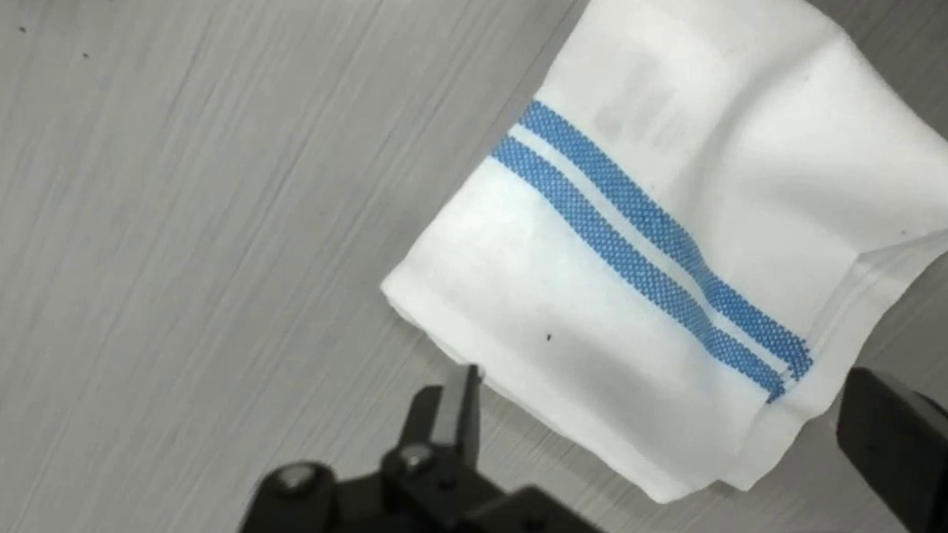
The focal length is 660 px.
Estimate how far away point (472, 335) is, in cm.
24.7
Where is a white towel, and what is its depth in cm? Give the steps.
Pixel: (662, 265)
Endpoints: (554, 429), (848, 39)
Span in the image = sqrt((848 - 554)^2 + (429 - 39)^2) = 488 px
Actual span: about 16.4 cm
Depth = focal length * actual span / span in the image = 660 * 16.4 / 488 = 22.2 cm
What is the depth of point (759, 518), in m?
0.301
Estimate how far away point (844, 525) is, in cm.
29.8
